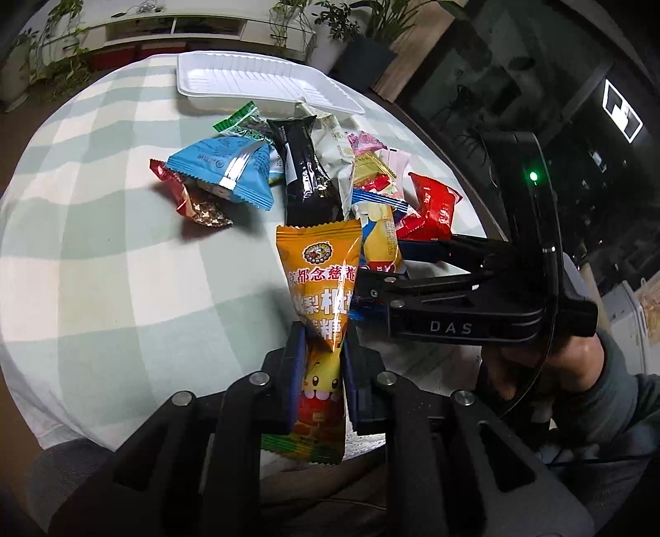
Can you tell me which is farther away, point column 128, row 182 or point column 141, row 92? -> point column 141, row 92
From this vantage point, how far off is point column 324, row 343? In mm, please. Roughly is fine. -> around 105 mm
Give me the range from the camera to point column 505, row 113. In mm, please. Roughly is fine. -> around 1919 mm
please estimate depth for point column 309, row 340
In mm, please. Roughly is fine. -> around 112 mm
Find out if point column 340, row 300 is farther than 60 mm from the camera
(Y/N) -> Y
